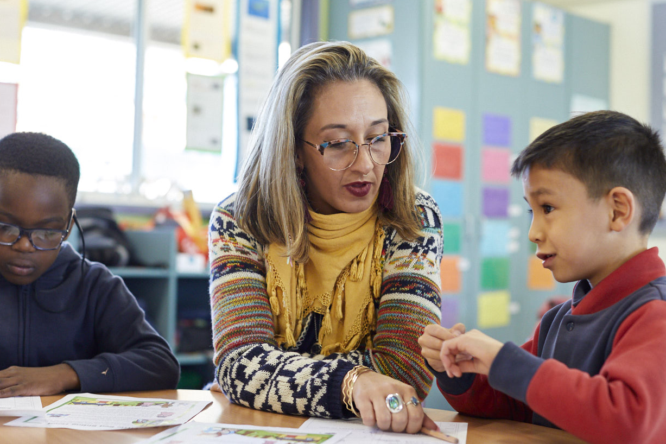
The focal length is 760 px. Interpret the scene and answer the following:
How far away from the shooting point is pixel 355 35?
474 cm

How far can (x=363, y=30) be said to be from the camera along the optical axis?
4681 millimetres

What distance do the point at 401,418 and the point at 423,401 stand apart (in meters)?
0.40

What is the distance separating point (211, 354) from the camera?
365cm

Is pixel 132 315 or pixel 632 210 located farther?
pixel 132 315

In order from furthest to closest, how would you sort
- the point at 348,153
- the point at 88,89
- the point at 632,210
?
the point at 88,89 > the point at 348,153 > the point at 632,210

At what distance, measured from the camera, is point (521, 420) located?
127 cm

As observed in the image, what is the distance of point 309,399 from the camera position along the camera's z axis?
1219 mm

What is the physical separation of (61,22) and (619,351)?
3.80 meters

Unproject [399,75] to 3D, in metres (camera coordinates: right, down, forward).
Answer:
(0.39, -0.86, 4.49)

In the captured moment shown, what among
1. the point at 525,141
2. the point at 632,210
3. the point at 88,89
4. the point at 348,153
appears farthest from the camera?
the point at 525,141

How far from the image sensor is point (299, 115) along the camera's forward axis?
5.26 ft

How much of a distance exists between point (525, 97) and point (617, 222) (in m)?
3.96

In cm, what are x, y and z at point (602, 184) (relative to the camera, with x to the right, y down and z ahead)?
(40, -6, 115)

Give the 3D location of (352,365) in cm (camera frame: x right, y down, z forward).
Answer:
(3, 23, 126)

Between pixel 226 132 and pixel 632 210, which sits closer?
pixel 632 210

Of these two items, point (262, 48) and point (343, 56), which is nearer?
point (343, 56)

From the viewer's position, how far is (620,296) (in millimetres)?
1111

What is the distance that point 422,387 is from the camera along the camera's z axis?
54.0 inches

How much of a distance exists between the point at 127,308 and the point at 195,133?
9.07 feet

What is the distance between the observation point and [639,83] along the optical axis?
5321 millimetres

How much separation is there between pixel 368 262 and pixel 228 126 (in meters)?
3.08

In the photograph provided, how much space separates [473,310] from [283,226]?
3.27 meters
